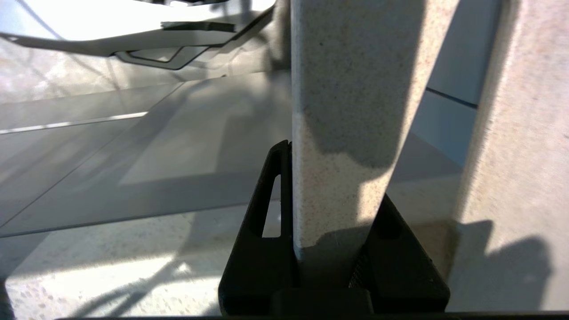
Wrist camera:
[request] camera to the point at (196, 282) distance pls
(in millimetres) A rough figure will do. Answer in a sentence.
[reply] I'd estimate 152 mm.
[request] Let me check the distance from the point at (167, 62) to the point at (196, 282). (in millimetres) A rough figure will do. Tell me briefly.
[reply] ~749 mm
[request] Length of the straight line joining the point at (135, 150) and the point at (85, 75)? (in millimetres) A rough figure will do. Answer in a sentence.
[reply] My estimate is 638 mm.
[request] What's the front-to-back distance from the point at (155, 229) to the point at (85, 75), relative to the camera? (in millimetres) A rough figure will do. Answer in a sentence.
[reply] My estimate is 643 mm.
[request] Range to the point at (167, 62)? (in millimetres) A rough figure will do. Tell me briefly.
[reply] About 765 mm from the camera.
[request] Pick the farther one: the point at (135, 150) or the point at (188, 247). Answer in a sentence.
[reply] The point at (135, 150) is farther.
